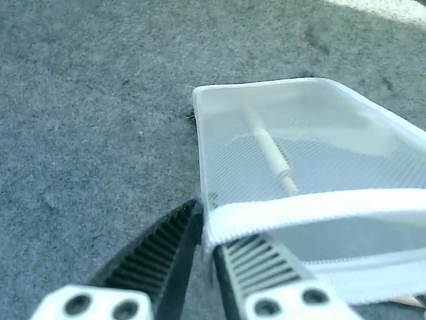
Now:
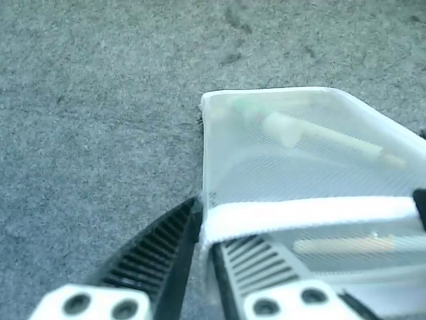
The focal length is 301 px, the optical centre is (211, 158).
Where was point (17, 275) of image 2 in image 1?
[43, 246]
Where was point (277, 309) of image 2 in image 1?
on the gripper
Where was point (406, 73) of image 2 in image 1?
out of view
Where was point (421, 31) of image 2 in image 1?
out of view
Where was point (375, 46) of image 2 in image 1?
out of view
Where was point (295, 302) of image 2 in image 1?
on the gripper
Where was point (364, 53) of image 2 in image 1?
out of view
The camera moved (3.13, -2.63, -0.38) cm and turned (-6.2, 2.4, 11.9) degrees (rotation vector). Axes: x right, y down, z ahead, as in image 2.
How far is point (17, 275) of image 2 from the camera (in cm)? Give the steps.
In image 1: (43, 246)
Lens distortion: small
Without the rotation = (43, 246) rotated by (6.2, -2.4, -11.9) degrees = (50, 247)
Disparity in x = 50 - 17 = 33 px
Pixels from centre = 50 - 211 = -161 px
Depth = (focal length * move right - pixels from centre * move ahead) / disparity = (301 * 3.13 - (-161) * (-0.38)) / 33 = (942.13 - 61.18) / 33 = 880.95 / 33 = 26.7 cm
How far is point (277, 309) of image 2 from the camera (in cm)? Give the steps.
In image 1: it moves with the camera, so can't triangulate
Estimated depth ~ 7.3 cm
